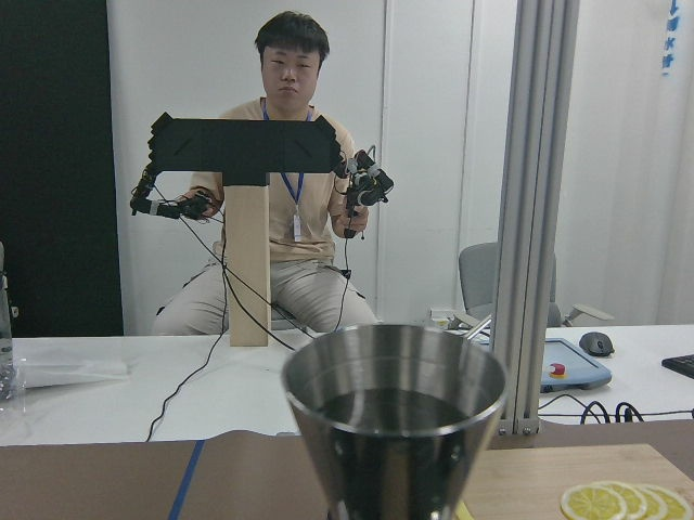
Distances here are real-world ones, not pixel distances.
Question: Could you work out the distance between the spot at (635, 503) and the spot at (403, 62)?
Answer: 2.29 metres.

Question: How much greater is the camera distance to the spot at (81, 151) than to the spot at (239, 301)?
Answer: 1.04 metres.

Question: whether the spot at (635, 503) is farther from the viewer than the spot at (550, 120)
True or false?
Answer: False.

Question: Give me the direct distance from the spot at (239, 301) to the spot at (618, 327).
Answer: 1.05 metres.

